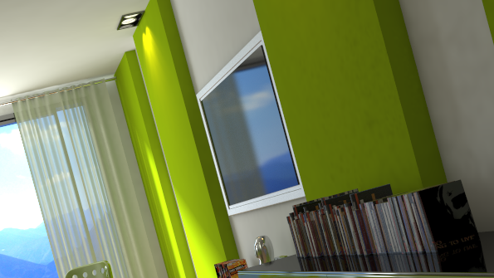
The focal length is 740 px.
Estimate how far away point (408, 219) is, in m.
2.436
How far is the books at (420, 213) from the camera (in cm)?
231.2
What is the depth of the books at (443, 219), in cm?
228.2
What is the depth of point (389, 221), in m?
2.577
